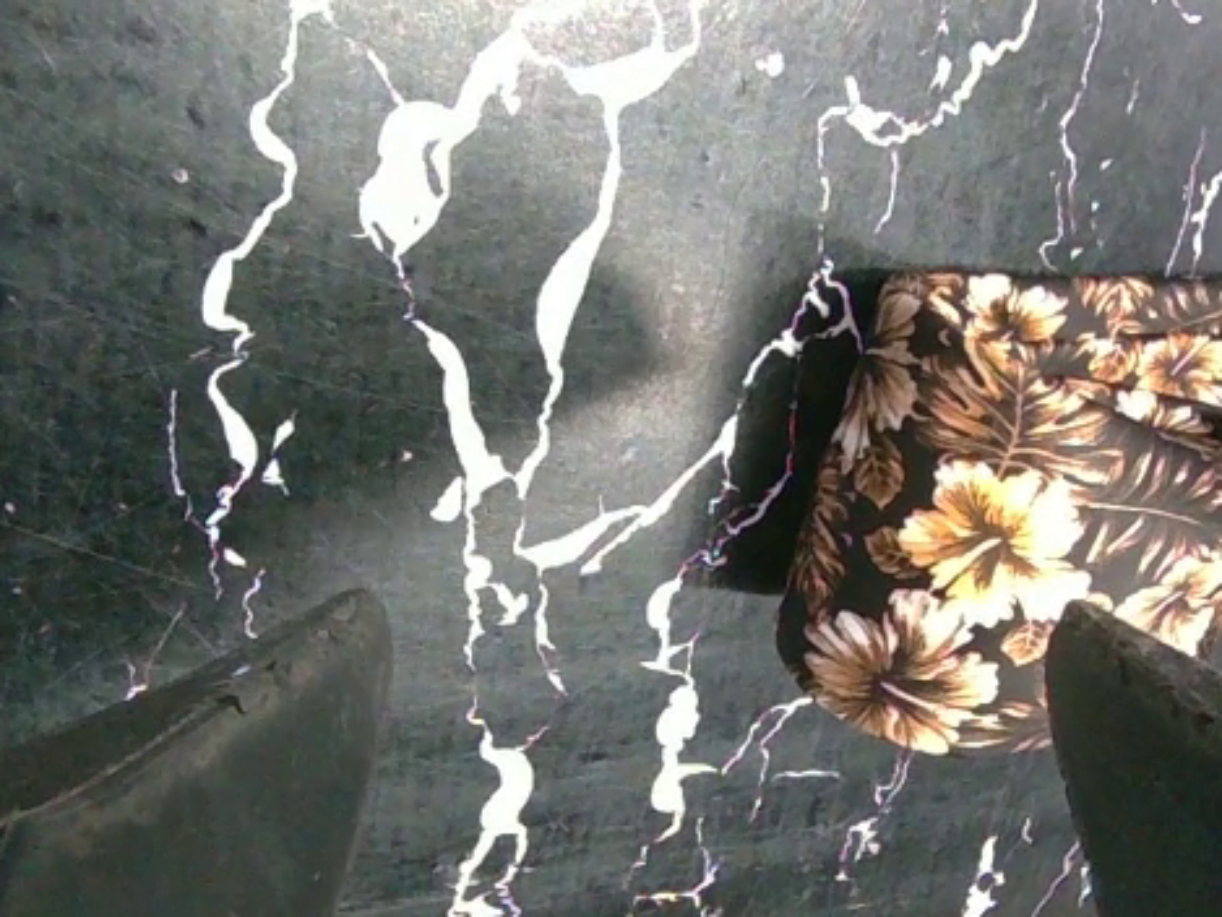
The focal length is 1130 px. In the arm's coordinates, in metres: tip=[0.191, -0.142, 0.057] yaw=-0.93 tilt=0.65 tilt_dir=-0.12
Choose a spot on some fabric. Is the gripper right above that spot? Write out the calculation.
Fabric: at (1100, 428)
Spot straight below the gripper: (590, 492)
Error right in the picture ≈ 0.076 m
Error up in the picture ≈ 0.011 m
Picture right, in the arm's axes = (cos(yaw), sin(yaw)) = (cos(-0.93), sin(-0.93)) = (0.598, -0.802)
Picture up, in the arm's axes = (-sin(yaw), cos(yaw)) = (0.802, 0.598)
Move = error right · picture right + error up · picture up = 0.076 · (0.598, -0.802) + 0.011 · (0.802, 0.598) = (0.054, -0.054) m
New position = tip + move = (0.191, -0.142) + (0.054, -0.054) = (0.245, -0.196) m
Length of the move = √(0.054² + (-0.054)²) = 0.076 m
Lined up (within 0.02 m)? 0.076 ≥ 0.02, so no
